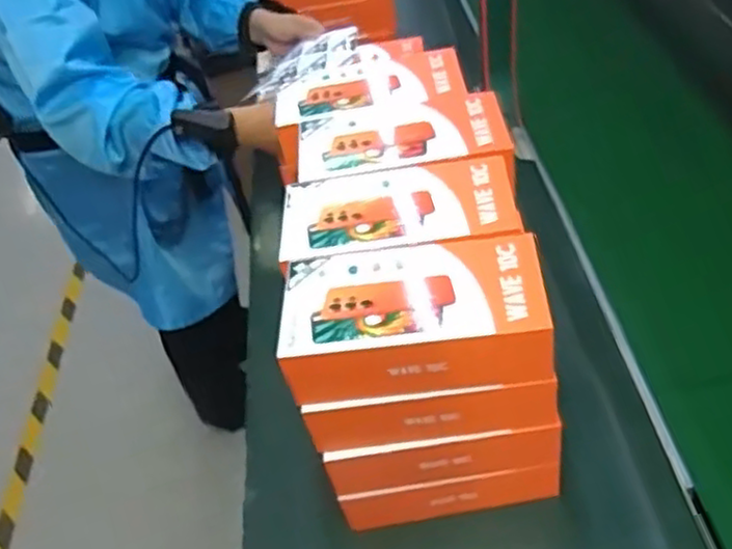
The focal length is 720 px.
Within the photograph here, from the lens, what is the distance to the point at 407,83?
0.73 m

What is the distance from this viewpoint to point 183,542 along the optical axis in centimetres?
145.0

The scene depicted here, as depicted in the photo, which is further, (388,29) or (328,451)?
(388,29)

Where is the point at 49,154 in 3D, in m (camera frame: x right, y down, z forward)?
(-0.456, -0.172, 1.094)

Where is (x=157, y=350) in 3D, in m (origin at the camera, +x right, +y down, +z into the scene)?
(-0.521, 0.195, 1.847)

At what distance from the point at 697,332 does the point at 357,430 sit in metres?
0.67

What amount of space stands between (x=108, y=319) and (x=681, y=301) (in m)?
1.48

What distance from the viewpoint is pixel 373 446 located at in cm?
55.2

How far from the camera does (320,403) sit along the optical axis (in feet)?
1.70

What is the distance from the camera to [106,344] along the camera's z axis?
1900mm

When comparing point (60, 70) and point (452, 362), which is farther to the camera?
point (60, 70)

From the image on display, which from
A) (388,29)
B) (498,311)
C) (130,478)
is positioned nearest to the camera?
(498,311)

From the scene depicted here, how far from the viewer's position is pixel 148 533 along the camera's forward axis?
4.822 ft

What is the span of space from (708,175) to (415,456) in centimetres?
66.3

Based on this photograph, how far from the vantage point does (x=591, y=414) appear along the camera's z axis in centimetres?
69.1

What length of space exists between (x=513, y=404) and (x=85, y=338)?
5.383 ft

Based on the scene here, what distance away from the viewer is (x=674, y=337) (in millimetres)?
1016

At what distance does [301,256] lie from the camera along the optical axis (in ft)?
1.83

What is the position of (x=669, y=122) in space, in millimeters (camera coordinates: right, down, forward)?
(427, -211, 994)

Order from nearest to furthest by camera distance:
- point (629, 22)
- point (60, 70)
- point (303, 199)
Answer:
point (303, 199)
point (60, 70)
point (629, 22)

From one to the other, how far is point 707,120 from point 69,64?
0.81 meters

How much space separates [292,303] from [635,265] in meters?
0.68

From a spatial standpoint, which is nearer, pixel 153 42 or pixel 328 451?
pixel 328 451
